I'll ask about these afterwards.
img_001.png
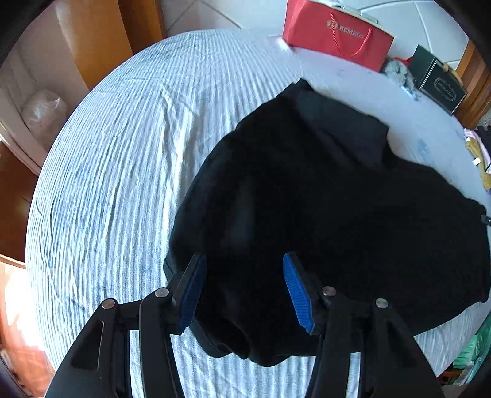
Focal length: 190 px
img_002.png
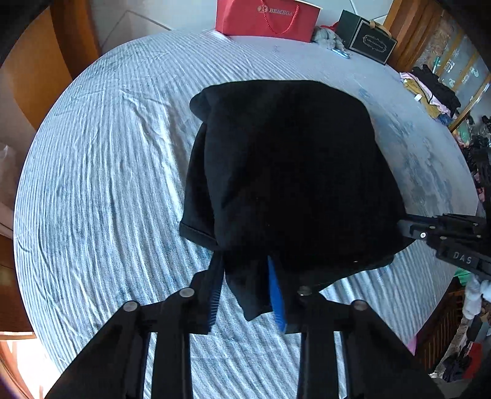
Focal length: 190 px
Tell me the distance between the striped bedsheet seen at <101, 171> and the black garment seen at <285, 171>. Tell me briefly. About 7.3 inches apart.
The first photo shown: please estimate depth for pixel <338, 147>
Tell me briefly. About 6.8 inches from the camera.
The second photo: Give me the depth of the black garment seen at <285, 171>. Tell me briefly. 5.3 inches or so.
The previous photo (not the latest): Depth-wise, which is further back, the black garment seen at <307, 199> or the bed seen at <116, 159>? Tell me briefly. The farther one is the bed.
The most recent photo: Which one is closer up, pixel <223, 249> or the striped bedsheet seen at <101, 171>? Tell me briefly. Pixel <223, 249> is nearer the lens.
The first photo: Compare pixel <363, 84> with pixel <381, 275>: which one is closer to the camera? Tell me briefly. I'd say pixel <381, 275>.
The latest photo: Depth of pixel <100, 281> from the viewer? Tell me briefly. The camera is 4.8 inches from pixel <100, 281>.
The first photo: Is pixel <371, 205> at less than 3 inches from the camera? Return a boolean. false
